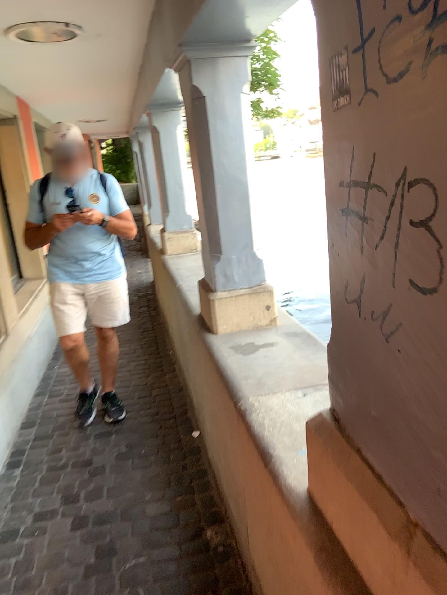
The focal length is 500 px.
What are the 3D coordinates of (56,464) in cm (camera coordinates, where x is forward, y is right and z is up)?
(248, -84, -84)

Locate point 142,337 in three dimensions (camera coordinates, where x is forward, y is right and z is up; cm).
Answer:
(416, -69, -35)

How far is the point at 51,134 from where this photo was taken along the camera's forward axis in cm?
250

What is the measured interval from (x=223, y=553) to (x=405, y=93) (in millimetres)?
1760

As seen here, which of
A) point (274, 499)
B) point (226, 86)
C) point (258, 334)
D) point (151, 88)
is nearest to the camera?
point (274, 499)

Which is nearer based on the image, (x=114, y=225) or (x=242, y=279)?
(x=242, y=279)

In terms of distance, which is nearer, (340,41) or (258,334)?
(340,41)

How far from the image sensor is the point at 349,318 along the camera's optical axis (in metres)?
0.84

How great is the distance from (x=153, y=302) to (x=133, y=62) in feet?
6.21

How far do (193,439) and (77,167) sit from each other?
155 centimetres

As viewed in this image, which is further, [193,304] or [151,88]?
[151,88]

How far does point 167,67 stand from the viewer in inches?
82.2

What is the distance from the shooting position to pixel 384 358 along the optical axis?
0.73 meters

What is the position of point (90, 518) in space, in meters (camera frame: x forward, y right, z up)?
(2.09, -0.56, -0.93)

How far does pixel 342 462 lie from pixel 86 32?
8.51 ft

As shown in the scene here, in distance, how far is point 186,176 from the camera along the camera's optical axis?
145 inches

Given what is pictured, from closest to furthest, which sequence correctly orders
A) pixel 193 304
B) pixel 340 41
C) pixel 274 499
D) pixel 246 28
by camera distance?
pixel 340 41
pixel 274 499
pixel 246 28
pixel 193 304

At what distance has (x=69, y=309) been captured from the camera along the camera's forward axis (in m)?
2.65

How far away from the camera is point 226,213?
2004mm

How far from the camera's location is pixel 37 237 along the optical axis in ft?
8.57

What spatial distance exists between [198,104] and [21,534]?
1.86m

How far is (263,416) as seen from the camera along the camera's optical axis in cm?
142

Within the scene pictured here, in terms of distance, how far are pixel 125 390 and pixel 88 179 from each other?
4.54ft
